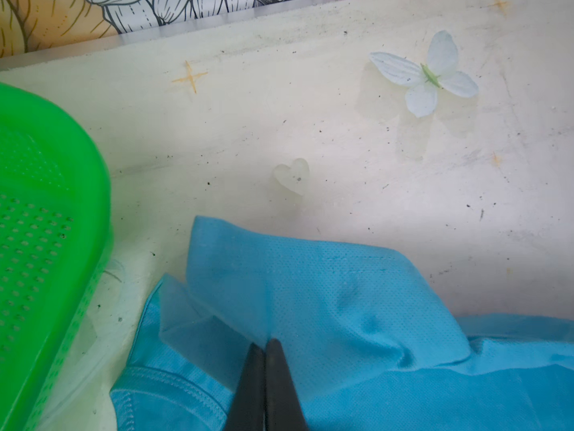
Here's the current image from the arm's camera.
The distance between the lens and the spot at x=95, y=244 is 12.3 cm.
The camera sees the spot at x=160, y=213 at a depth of 22.2 cm.
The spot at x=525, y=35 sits 33.2 cm from the camera.
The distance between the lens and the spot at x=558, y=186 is 29.2 cm.
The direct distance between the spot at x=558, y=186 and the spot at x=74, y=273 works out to 41.1 cm.
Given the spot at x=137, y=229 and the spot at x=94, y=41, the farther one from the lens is the spot at x=94, y=41.
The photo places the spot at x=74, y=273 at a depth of 11.8 cm.
